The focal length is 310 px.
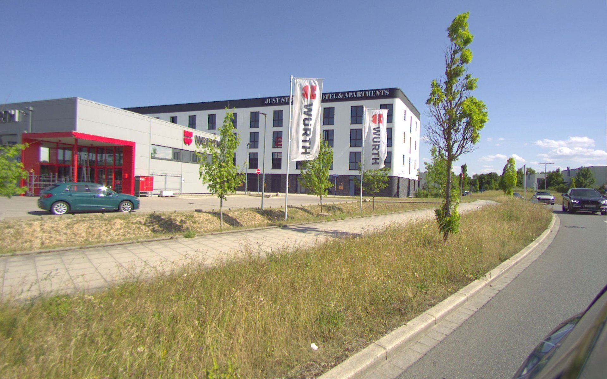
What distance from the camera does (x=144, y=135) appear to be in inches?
1047

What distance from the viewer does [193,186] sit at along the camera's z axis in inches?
1287

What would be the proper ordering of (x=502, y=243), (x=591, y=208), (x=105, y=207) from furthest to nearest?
(x=591, y=208), (x=105, y=207), (x=502, y=243)

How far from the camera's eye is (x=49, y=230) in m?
11.7

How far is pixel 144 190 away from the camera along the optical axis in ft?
85.2

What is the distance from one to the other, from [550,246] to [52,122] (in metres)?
28.3

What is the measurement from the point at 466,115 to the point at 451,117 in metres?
0.44

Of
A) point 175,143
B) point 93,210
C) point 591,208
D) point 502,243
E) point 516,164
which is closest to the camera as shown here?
point 502,243

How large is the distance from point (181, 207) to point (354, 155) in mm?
30345

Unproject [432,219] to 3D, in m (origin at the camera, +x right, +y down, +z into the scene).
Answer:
(3.92, 0.95, 9.29)

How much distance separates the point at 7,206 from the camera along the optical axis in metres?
16.0

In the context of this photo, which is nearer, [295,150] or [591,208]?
[295,150]

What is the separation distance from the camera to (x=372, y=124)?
20.5 metres

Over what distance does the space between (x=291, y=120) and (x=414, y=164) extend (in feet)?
137

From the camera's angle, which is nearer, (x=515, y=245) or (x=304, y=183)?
(x=515, y=245)

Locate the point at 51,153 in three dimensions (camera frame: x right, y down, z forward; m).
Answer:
(-22.29, -2.77, 28.22)

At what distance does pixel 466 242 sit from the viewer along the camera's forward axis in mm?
7471

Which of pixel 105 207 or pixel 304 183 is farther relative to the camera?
pixel 304 183

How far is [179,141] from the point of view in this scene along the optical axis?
3056 cm

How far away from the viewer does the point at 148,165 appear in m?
27.1

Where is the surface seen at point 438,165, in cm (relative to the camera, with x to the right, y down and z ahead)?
(1804, -259, 4069)

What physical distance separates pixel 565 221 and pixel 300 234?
43.7 feet

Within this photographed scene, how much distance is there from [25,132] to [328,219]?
23.7 metres
